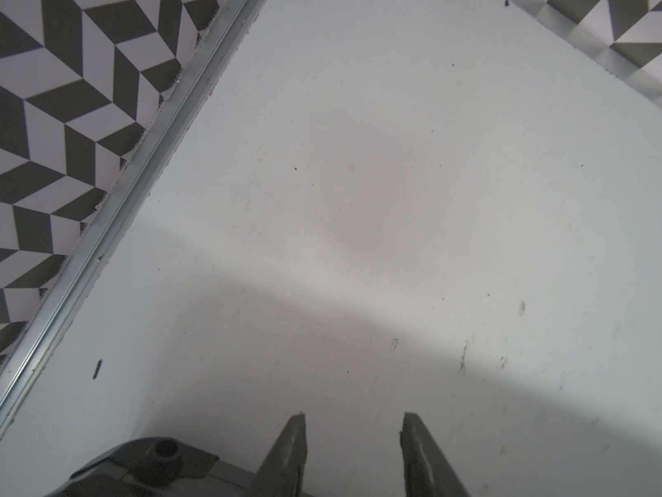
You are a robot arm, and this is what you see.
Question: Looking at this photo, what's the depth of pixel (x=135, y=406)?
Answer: 0.154 m

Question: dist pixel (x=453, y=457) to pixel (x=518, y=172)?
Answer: 0.163 m

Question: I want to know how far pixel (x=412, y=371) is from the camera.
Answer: 0.160 m

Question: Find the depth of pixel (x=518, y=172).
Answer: 0.175 m

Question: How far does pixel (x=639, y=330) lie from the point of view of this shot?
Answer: 0.172 m

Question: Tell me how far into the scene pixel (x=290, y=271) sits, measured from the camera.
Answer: 0.162 m

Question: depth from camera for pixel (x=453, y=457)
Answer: 0.158 m

